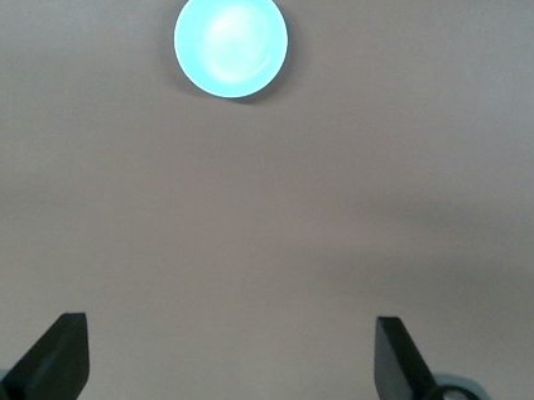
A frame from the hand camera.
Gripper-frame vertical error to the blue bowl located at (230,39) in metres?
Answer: Around 0.137 metres up, I think.
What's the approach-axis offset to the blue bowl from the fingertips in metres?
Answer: 0.405 metres more.
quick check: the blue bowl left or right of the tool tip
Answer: Left!
